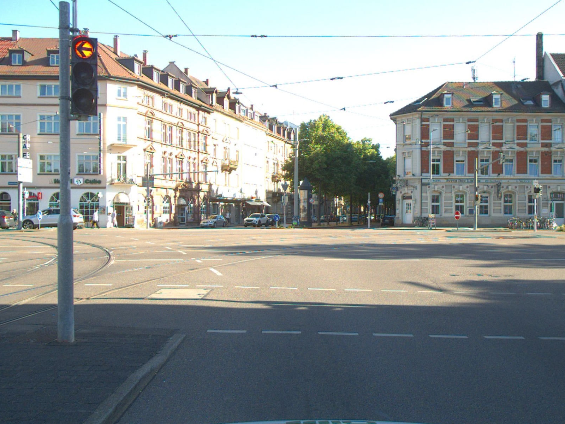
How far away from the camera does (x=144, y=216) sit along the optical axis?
61.2 m

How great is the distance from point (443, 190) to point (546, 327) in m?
51.5

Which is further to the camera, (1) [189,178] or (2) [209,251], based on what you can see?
(1) [189,178]

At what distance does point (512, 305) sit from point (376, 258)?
8.04 metres

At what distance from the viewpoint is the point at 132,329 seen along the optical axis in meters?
6.96

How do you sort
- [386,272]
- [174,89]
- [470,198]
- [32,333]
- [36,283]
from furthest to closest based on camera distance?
[174,89] → [470,198] → [386,272] → [36,283] → [32,333]

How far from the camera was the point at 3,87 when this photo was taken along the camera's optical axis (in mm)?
58270

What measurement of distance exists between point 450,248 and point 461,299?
1182 centimetres

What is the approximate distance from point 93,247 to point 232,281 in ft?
38.4

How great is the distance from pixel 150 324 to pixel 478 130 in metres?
55.3

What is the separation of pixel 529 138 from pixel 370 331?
5652cm

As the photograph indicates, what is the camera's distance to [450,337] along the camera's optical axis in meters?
6.88

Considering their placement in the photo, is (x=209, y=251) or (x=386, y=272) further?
(x=209, y=251)

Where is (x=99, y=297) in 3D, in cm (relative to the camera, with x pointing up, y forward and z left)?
(-131, 933, 295)

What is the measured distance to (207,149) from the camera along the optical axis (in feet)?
249

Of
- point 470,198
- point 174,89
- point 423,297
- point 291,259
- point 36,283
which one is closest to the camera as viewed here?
point 423,297

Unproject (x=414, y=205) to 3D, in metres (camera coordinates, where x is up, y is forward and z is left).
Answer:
(0.61, 57.72, -13.40)

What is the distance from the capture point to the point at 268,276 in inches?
493

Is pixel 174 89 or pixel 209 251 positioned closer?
pixel 209 251

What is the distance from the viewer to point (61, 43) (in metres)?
6.15

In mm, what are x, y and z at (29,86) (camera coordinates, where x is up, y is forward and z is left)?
(12012, 57797, 25309)

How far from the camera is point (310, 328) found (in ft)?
24.2

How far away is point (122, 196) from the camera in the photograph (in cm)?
5787
